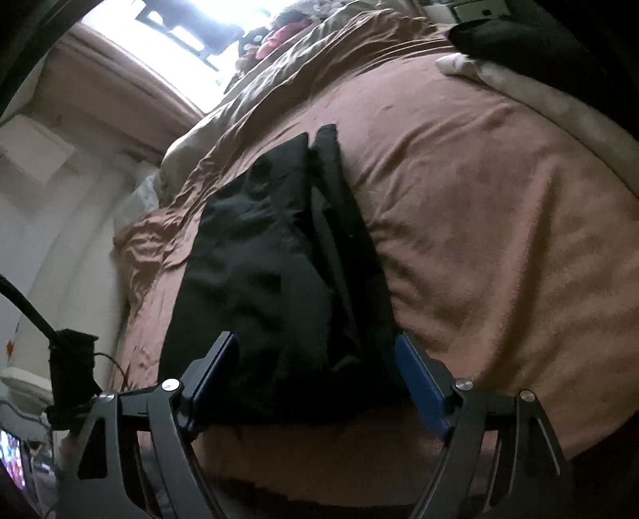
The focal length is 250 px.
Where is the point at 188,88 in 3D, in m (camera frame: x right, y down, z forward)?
(-0.780, -1.124, 1.084)

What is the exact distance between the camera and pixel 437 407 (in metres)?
0.069

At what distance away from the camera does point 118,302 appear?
91.0 centimetres

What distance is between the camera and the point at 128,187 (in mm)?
1233

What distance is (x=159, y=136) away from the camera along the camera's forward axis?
1200mm

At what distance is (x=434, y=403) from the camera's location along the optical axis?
0.072 metres

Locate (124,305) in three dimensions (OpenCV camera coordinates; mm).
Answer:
(-906, 169, 925)

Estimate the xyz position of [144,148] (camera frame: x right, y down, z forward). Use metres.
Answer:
(-1.150, -0.824, 1.237)

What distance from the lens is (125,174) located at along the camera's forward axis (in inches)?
48.96

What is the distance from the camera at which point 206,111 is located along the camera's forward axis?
116.7 centimetres

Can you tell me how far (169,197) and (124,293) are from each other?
0.540m

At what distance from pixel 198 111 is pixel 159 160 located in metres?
0.463

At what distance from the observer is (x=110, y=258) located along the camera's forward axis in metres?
0.975

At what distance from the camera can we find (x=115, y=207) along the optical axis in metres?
1.115
